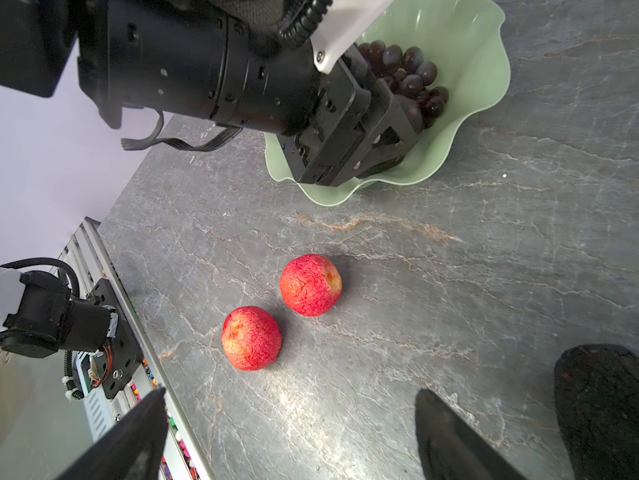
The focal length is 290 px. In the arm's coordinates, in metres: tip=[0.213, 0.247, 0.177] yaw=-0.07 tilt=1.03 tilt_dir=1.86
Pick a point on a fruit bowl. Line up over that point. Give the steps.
Fruit bowl: pixel (454, 27)
Spot straight below the gripper: (394, 399)
Offset right in the image ≈ 0.110 m
Offset up in the image ≈ 0.281 m
Image right, in the arm's axes = (cos(yaw), sin(yaw)) = (cos(-0.07), sin(-0.07)) = (0.998, -0.070)
Image up, in the arm's axes = (-sin(yaw), cos(yaw)) = (0.070, 0.998)
Move = offset right × image right + offset up × image up = 0.110 × (0.998, -0.070) + 0.281 × (0.070, 0.998) = (0.129, 0.273) m
Goal = tip + move = (0.213, 0.247) + (0.129, 0.273) = (0.342, 0.520) m
Distance to move = √(0.129² + 0.273²) = 0.302 m
Lined up before moving (within 0.02 m)? 0.302 ≥ 0.02, so no
